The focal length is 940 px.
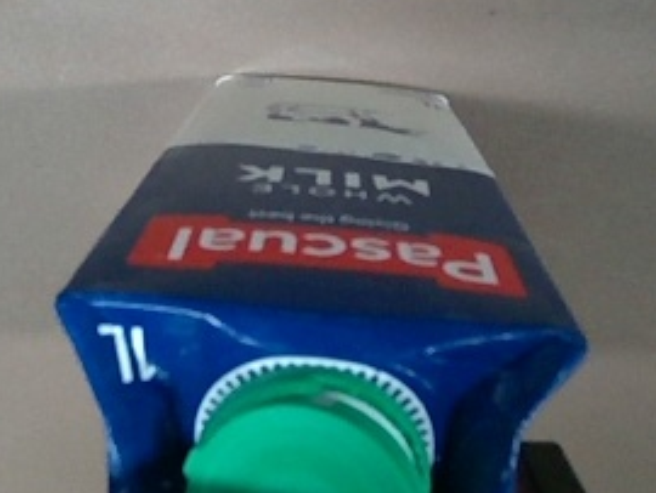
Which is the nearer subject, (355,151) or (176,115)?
(355,151)

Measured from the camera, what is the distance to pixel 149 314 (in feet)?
0.405

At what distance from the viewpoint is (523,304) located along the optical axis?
0.134 metres

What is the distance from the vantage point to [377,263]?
0.466 feet

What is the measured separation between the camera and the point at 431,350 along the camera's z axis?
0.125m

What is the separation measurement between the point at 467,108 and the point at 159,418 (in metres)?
0.203

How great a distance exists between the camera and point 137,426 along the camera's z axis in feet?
0.414

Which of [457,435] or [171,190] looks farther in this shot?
[171,190]

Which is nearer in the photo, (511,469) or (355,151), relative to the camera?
(511,469)

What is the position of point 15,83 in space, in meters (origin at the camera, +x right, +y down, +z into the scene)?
(-0.103, -0.053, 0.303)

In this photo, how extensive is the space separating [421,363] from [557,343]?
0.019 meters

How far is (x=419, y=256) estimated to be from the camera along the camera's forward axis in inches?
5.74

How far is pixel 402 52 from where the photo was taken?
29.9 cm

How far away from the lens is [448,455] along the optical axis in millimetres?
127

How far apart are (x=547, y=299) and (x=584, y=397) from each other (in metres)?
0.213

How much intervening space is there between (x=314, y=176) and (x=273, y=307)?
0.187 feet

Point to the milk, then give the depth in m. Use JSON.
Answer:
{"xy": [314, 321], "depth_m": 0.124}

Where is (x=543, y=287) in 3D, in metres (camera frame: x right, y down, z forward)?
(0.032, 0.006, 0.141)
